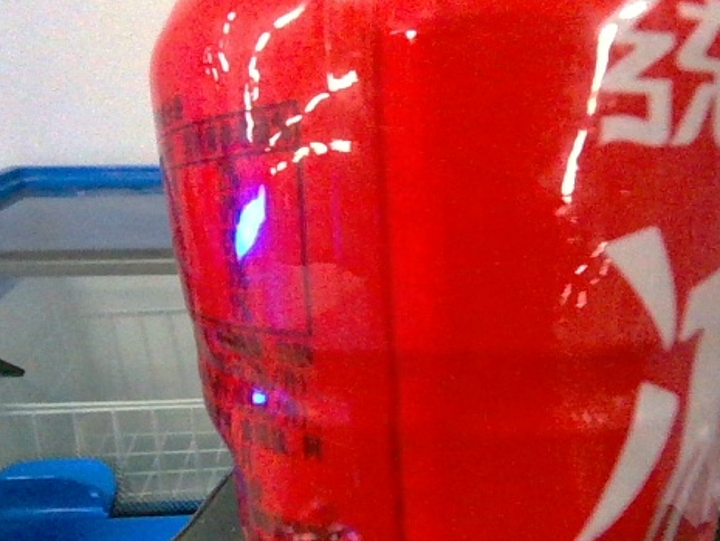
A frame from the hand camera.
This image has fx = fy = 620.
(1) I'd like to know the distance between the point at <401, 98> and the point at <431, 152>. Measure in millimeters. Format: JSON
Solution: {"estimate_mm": 6}
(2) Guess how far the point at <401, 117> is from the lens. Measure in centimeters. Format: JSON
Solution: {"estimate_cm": 6.0}
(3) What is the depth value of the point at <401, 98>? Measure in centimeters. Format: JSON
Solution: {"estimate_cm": 5.9}
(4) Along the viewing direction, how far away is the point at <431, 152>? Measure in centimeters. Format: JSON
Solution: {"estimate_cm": 6.0}
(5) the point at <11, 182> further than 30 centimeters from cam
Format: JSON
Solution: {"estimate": true}
